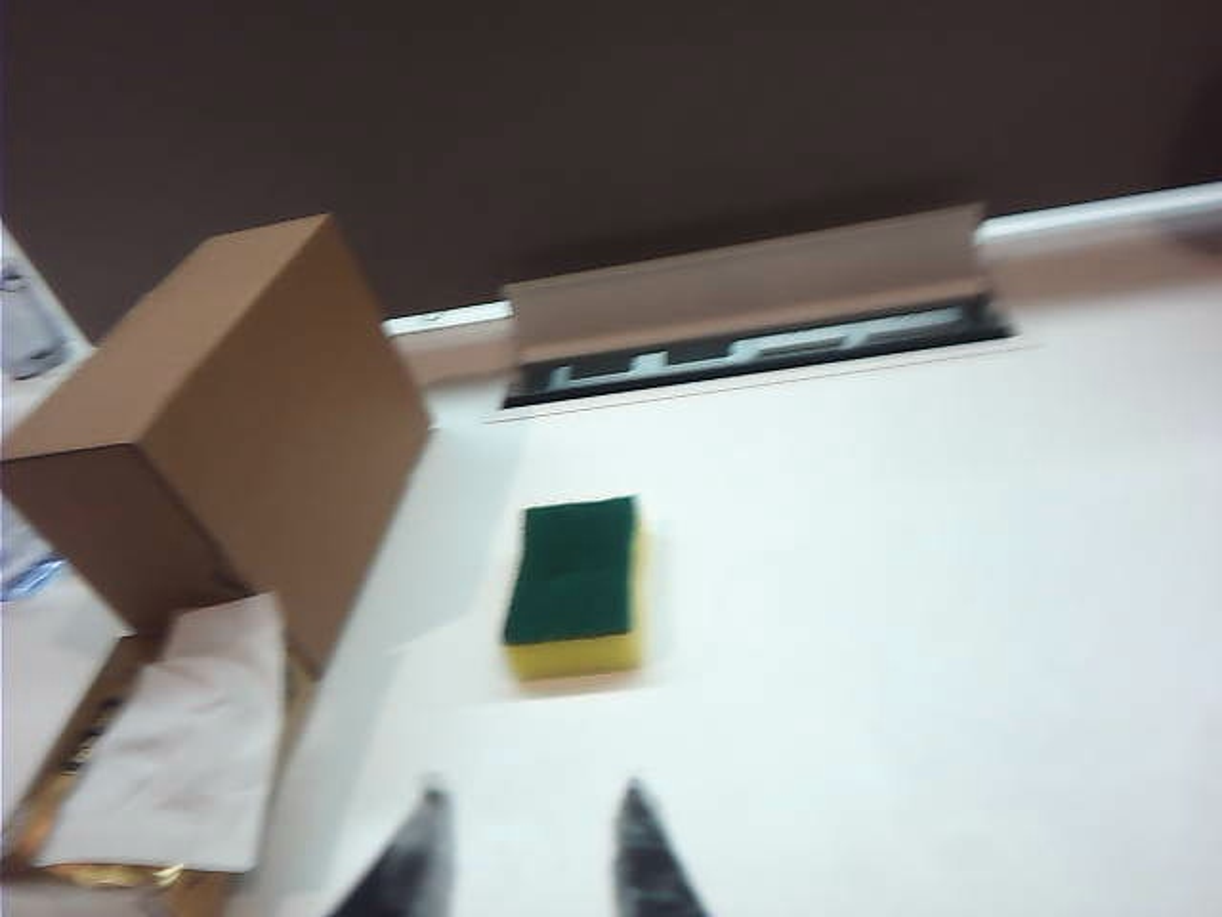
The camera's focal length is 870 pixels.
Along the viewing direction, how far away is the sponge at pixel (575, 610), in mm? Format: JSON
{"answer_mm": 444}
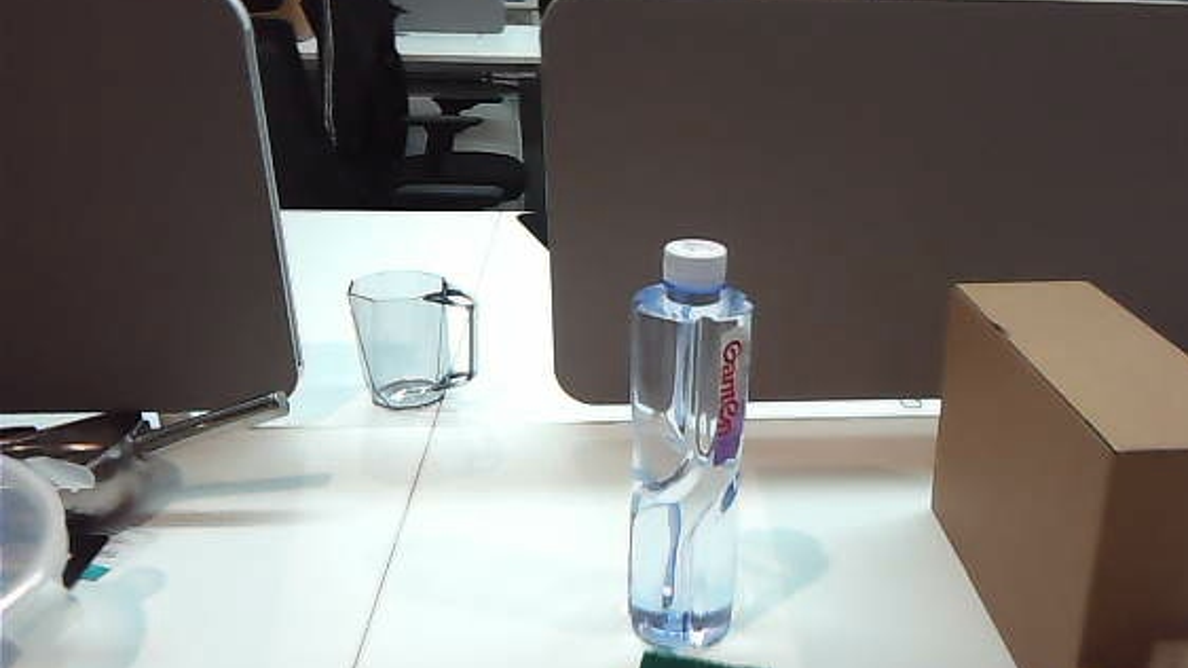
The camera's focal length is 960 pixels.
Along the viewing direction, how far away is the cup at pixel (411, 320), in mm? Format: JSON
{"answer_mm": 796}
